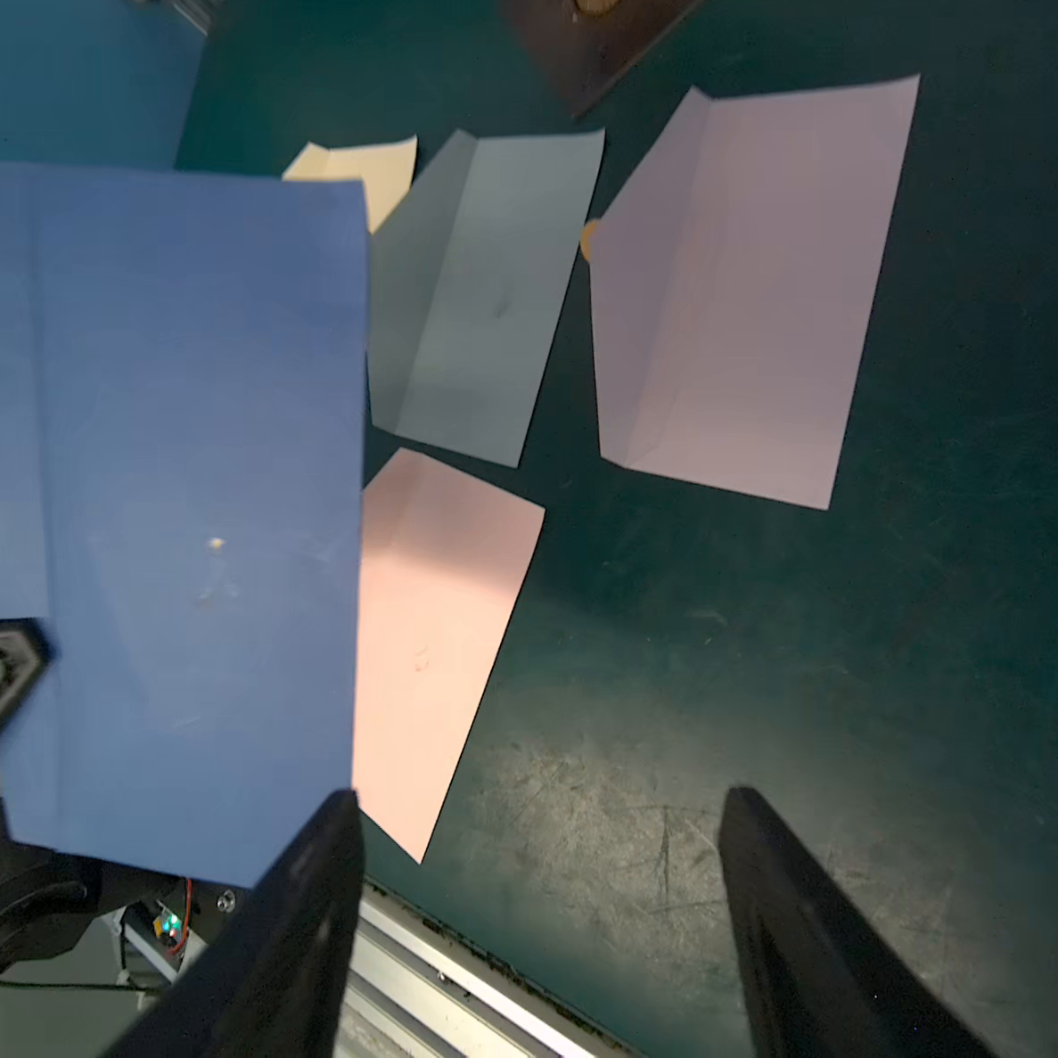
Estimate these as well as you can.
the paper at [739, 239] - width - 6 inches
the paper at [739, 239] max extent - 9 inches
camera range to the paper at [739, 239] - 14 inches
